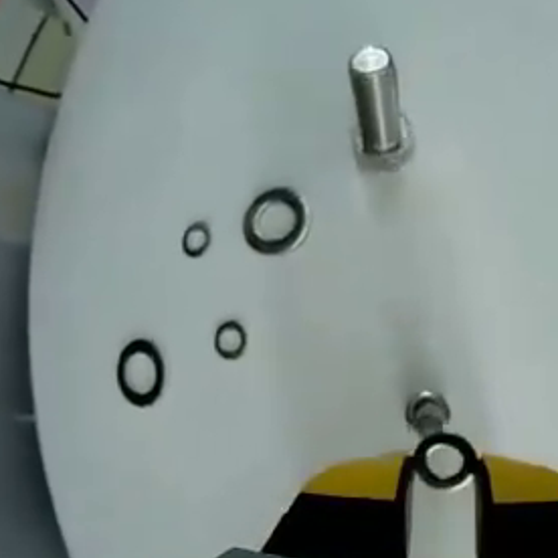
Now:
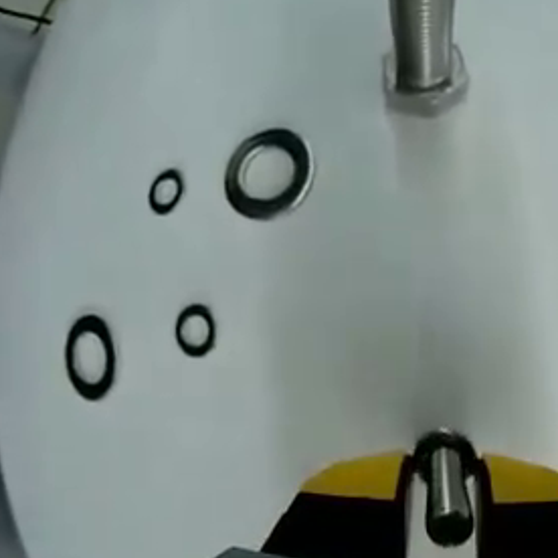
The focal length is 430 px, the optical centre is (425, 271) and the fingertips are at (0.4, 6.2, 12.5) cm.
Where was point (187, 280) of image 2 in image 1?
[219, 304]
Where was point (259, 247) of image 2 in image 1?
[274, 275]
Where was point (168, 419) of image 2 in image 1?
[209, 413]
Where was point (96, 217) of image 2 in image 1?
[135, 262]
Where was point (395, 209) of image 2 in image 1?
[371, 241]
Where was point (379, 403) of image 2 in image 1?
[378, 408]
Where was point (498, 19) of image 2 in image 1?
[445, 70]
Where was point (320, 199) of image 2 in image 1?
[316, 237]
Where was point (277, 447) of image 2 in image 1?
[294, 443]
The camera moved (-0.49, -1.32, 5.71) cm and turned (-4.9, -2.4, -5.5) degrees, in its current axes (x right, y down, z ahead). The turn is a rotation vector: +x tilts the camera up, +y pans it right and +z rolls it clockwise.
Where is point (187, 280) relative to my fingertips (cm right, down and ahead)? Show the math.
In image 1: (219, 304)
Lens distortion: too large to triangulate
Depth ≈ 14.4 cm
Right of the camera ≈ -9.0 cm
Down from the camera ≈ 0.3 cm
Offset = (right, down, depth) - fingertips = (-9.0, 0.3, 14.4) - (0.4, 6.2, 12.5) = (-9.4, -5.9, 1.9) cm
Between the fingers? no
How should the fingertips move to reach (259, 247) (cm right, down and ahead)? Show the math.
In image 1: (274, 275)
Lens distortion: small
With the camera's turn undone = (274, 275) rotated by (4.9, 2.4, 5.5) degrees = (295, 225)
Parallax in x = 295 - 259 = 36 px
Pixels from centre = 295 - 425 = -130 px
Depth = (focal length * move right - pixels from centre * move ahead) / parallax = (430 * (-0.49) - (-130) * 5.71) / 36 = (-210.7 - (-742.3)) / 36 = 531.6 / 36 = 14.8 cm
Right of the camera ≈ -6.0 cm
Down from the camera ≈ -0.9 cm
Offset = (right, down, depth) - fingertips = (-6.0, -0.9, 14.8) - (0.4, 6.2, 12.5) = (-6.4, -7.1, 2.3) cm
Between the fingers? no
